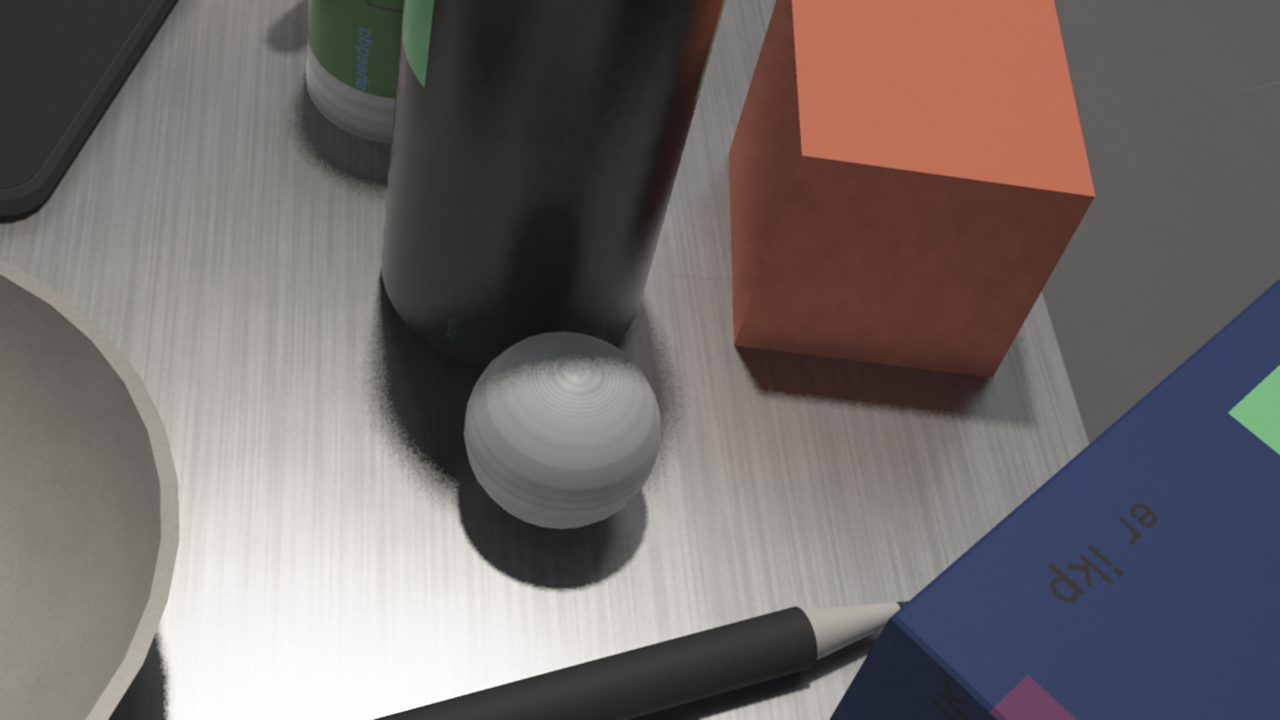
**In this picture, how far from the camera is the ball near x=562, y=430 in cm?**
32.5

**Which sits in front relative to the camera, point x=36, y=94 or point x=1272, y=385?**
point x=1272, y=385

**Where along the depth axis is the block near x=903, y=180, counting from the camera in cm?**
34.9

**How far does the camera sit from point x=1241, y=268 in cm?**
44.3

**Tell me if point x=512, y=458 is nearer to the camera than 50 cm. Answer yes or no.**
yes

